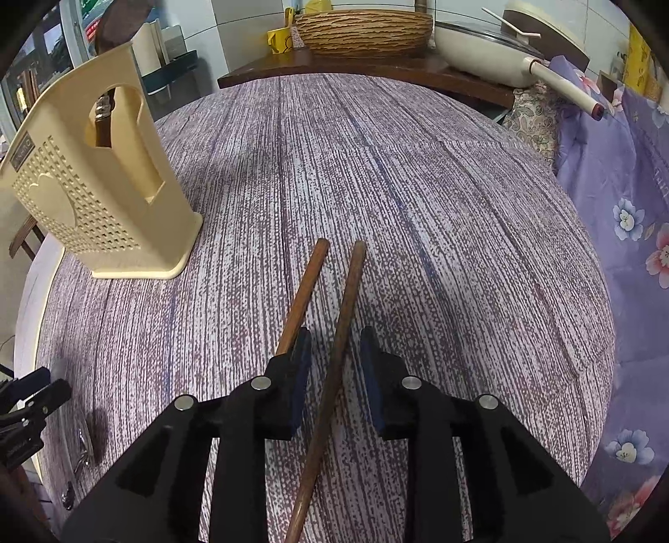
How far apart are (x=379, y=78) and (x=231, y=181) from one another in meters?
0.346

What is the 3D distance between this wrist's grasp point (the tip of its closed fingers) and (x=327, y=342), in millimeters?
5

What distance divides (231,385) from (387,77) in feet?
2.000

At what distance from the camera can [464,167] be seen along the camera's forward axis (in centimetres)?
20.2

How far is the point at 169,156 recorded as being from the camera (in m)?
0.265

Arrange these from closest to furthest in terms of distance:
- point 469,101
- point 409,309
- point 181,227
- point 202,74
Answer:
point 409,309 < point 181,227 < point 469,101 < point 202,74

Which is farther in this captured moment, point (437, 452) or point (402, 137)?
point (402, 137)

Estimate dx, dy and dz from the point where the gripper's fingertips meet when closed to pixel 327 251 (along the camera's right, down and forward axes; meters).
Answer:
(-0.006, -0.048, 0.031)

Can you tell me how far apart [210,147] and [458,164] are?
27.5cm

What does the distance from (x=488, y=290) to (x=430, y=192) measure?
3.49 inches

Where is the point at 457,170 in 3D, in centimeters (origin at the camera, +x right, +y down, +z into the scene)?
(10.9, -8.9, 19.9)

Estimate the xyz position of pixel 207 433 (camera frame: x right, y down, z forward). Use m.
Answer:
(-0.040, 0.052, 0.062)

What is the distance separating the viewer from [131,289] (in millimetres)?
157

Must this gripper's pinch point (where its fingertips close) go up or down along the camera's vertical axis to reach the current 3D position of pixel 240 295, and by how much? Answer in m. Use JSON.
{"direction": "up", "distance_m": 0.021}

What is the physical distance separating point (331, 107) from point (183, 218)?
23.4 centimetres

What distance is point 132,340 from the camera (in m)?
0.134

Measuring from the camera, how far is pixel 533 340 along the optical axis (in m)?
0.116

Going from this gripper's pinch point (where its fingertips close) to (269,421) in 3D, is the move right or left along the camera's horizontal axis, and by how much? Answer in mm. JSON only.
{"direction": "left", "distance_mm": 20}

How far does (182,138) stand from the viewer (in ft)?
0.957

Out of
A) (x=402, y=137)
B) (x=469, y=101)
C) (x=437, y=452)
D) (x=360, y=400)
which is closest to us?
(x=437, y=452)

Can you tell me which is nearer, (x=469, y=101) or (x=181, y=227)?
(x=181, y=227)

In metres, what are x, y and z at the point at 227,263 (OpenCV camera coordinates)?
(-0.072, -0.004, 0.162)

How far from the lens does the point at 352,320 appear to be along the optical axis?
135 mm

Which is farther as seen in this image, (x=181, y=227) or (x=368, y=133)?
(x=368, y=133)

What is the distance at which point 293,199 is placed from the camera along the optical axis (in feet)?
0.621

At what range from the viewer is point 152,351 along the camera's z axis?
0.426 ft

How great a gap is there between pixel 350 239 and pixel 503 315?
0.354 feet
